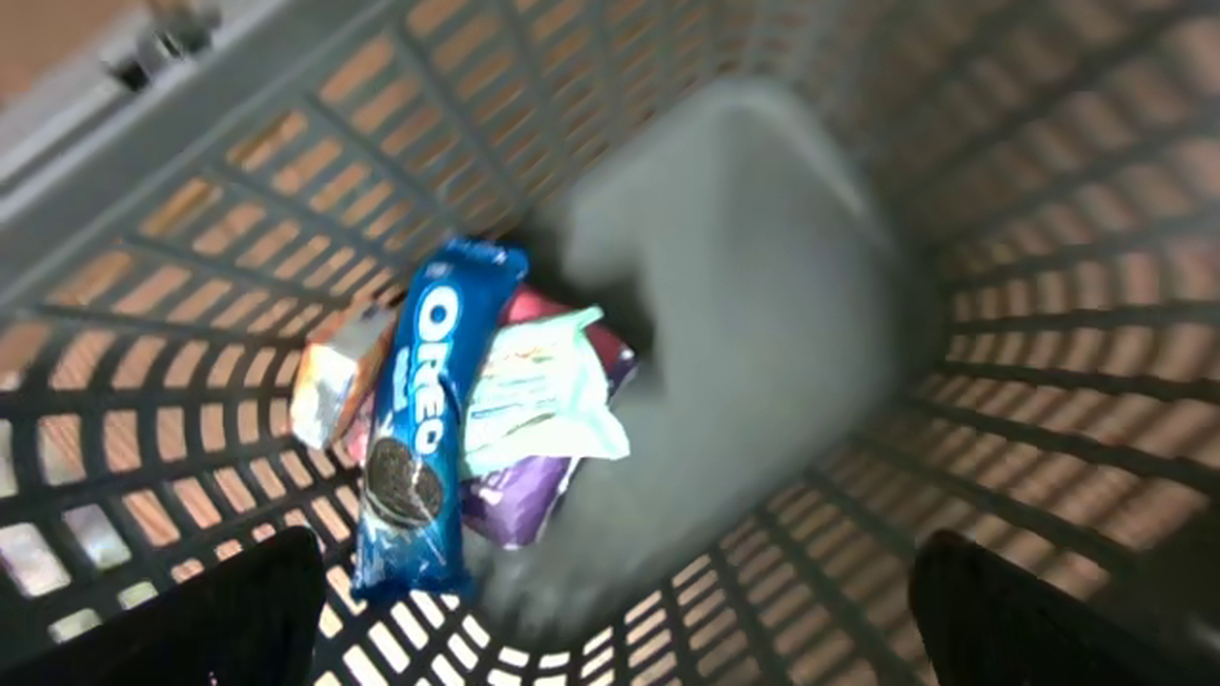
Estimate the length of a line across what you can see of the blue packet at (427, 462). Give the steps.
Actual span ≈ 18.6 cm
Opposite edges: (405, 592), (466, 241)
Apparent span = √((466 − 405)² + (592 − 241)²) = 356 px
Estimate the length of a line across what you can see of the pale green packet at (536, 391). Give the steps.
Actual span ≈ 7.2 cm
Opposite edges: (471, 400), (607, 382)
Apparent span = √((607 − 471)² + (400 − 382)²) = 137 px
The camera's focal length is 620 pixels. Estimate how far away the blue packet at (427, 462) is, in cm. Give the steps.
Distance from the camera = focal length × actual span ÷ apparent span = 620 × 18.6 ÷ 356 = 32.4 cm
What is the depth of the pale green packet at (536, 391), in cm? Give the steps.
Distance from the camera = focal length × actual span ÷ apparent span = 620 × 7.2 ÷ 137 = 32.6 cm
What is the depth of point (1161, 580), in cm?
18.5
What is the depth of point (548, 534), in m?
0.400
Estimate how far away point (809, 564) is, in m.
0.301
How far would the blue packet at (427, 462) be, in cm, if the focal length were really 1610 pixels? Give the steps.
Distance from the camera = focal length × actual span ÷ apparent span = 1610 × 18.6 ÷ 356 = 84.1 cm
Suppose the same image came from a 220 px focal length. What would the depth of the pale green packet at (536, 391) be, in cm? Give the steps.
Distance from the camera = focal length × actual span ÷ apparent span = 220 × 7.2 ÷ 137 = 11.6 cm
